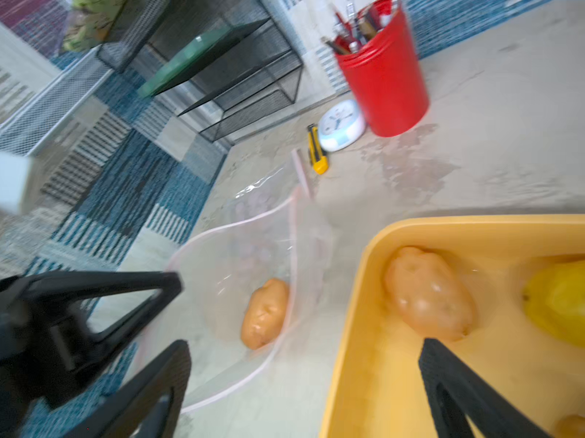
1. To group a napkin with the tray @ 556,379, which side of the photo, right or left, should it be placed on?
Right
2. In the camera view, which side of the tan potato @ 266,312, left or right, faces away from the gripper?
Left
